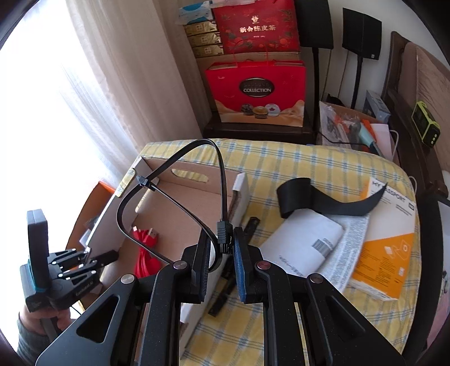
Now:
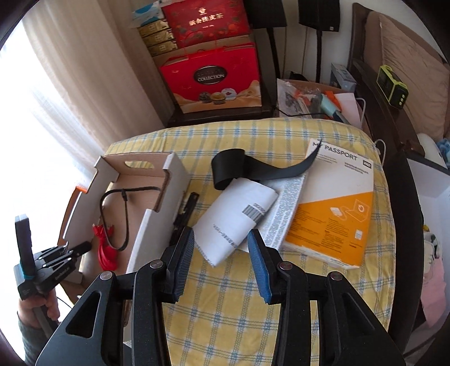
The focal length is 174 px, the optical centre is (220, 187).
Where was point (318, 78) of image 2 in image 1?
[353, 104]
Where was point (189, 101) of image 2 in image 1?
[230, 110]
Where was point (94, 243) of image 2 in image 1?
[122, 253]
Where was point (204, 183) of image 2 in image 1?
[264, 207]
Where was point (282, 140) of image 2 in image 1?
[339, 172]
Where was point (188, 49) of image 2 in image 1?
[237, 57]
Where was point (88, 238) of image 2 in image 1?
[115, 247]
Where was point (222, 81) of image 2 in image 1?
[268, 96]
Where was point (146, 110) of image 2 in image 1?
[186, 113]
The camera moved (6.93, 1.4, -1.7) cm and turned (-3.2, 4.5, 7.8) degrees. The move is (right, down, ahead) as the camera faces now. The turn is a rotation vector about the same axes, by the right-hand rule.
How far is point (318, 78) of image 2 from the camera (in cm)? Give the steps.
Match in image 1: (353, 104)
Lens distortion: too large to triangulate
Estimated depth: about 67.5 cm
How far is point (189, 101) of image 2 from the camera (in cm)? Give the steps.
Match in image 1: (230, 110)
Lens distortion: too large to triangulate
Estimated depth: about 60.5 cm
